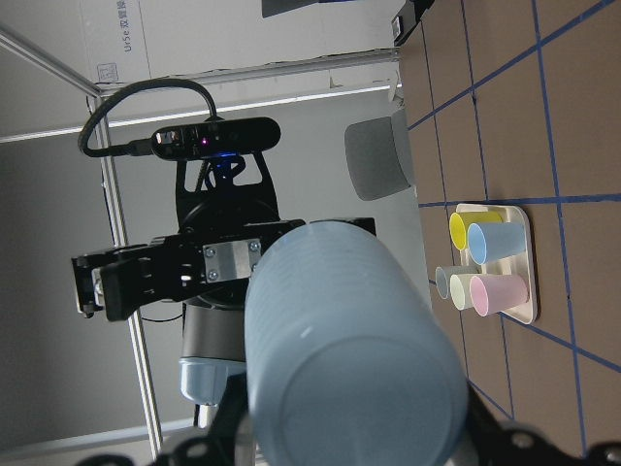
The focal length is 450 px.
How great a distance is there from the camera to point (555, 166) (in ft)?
2.30

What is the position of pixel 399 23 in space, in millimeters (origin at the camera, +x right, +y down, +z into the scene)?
(255, -615, 1326)

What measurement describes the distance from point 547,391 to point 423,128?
0.74 m

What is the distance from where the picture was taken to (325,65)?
1416mm

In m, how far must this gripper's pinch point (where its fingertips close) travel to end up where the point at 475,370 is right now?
1.11

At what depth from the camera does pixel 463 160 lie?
1.04 metres

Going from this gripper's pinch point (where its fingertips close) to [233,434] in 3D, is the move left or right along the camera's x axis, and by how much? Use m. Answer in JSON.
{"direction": "left", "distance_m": 0.032}

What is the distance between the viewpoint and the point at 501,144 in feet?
2.80

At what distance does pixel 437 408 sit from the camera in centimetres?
11.3

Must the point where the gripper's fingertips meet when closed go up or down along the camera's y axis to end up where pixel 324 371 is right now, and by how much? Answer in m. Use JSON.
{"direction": "up", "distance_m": 0.025}

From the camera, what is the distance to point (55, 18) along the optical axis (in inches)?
92.23

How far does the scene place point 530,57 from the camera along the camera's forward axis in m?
0.72

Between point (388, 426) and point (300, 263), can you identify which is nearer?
point (388, 426)

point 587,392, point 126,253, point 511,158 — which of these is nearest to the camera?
point 126,253

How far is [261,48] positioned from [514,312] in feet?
6.64

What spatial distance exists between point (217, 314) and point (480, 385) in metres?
1.02

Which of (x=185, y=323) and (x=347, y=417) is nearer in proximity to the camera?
(x=347, y=417)

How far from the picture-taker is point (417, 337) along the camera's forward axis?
0.11 metres

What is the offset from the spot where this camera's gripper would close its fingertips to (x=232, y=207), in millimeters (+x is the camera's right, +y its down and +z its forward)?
(-65, -75, 137)

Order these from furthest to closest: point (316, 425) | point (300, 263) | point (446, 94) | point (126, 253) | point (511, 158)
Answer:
point (446, 94) > point (511, 158) > point (126, 253) > point (300, 263) > point (316, 425)

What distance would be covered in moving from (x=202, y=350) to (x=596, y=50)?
603mm

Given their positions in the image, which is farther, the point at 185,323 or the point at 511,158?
the point at 511,158

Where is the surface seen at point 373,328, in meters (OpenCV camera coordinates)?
(0.015, 0.023, 0.109)

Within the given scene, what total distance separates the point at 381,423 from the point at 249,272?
0.16 m

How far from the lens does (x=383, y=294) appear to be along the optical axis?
0.388 ft

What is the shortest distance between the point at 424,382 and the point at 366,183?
2.05 meters

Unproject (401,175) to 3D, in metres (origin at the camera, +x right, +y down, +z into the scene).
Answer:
(0.407, -0.265, 2.069)
